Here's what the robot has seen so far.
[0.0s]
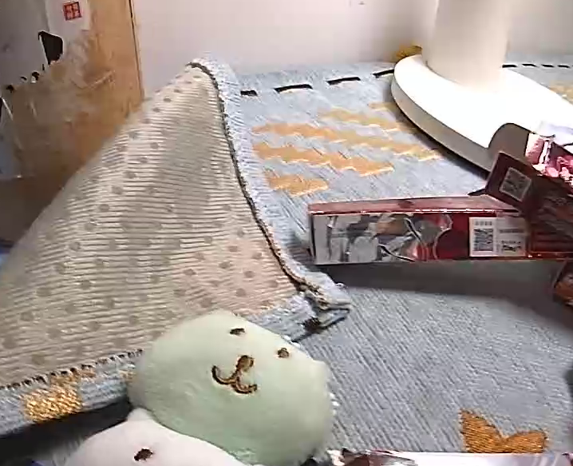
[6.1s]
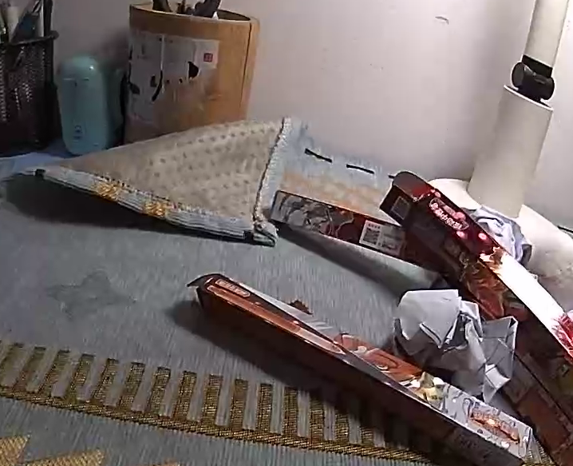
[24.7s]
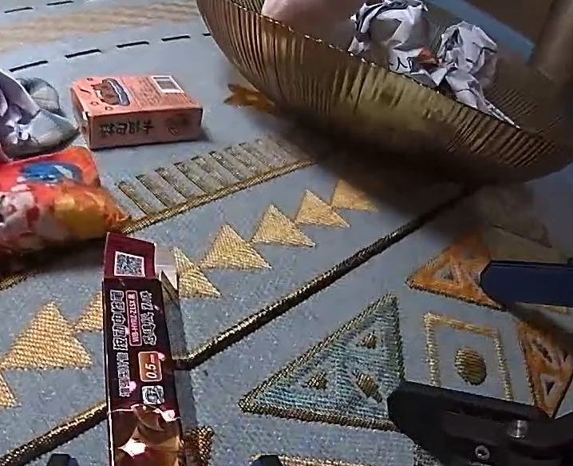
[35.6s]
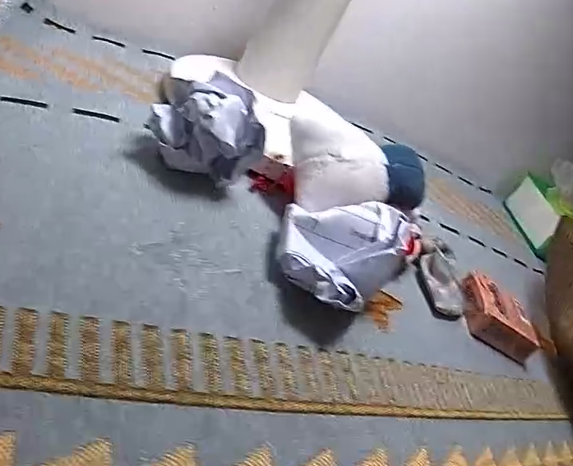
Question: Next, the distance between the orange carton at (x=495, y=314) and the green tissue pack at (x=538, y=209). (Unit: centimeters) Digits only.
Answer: 33

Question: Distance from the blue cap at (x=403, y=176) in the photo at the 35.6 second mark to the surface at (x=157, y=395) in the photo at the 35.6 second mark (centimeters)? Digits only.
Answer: 17

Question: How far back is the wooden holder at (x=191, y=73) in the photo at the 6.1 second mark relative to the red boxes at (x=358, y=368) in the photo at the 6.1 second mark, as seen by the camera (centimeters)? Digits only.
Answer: 13

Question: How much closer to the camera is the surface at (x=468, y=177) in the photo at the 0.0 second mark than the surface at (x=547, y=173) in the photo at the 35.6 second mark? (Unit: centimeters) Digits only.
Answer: 34

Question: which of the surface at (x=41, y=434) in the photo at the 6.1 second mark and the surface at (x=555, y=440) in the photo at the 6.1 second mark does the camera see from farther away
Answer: surface at (x=555, y=440) in the photo at the 6.1 second mark

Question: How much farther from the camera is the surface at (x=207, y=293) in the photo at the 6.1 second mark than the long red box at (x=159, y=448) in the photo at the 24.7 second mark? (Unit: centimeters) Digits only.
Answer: 10

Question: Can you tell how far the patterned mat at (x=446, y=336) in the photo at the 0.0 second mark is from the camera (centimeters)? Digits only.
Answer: 16

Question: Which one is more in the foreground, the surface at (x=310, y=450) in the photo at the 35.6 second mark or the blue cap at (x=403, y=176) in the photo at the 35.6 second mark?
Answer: surface at (x=310, y=450) in the photo at the 35.6 second mark

